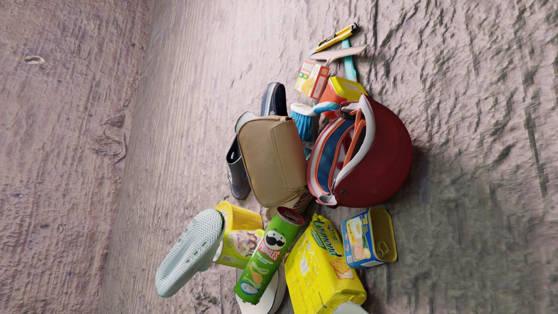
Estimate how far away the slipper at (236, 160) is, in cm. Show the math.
Opposite edges: (245, 112), (237, 200)
Actual span across the line of sight ≈ 27.1 cm
Span in the image = √((245 - 237)² + (200 - 112)²) = 88 px
Focal length ≈ 400 px
Distance = focal length · actual span / span in the image = 400 · 27.1 / 88 = 123.2 cm
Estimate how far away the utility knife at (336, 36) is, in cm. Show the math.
Opposite edges: (308, 53), (358, 26)
Actual span across the line of sight ≈ 14.7 cm
Span in the image = √((358 - 308)² + (53 - 26)²) = 57 px
Distance = focal length · actual span / span in the image = 400 · 14.7 / 57 = 103.2 cm
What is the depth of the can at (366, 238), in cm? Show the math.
Opposite edges: (370, 207), (379, 264)
Actual span across the line of sight ≈ 10.9 cm
Span in the image = √((379 - 370)² + (264 - 207)²) = 58 px
Distance = focal length · actual span / span in the image = 400 · 10.9 / 58 = 75.2 cm
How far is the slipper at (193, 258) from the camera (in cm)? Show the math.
Opposite edges: (219, 212), (161, 297)
Actual span across the line of sight ≈ 24.4 cm
Span in the image = √((219 - 161)² + (297 - 212)²) = 103 px
Distance = focal length · actual span / span in the image = 400 · 24.4 / 103 = 94.8 cm
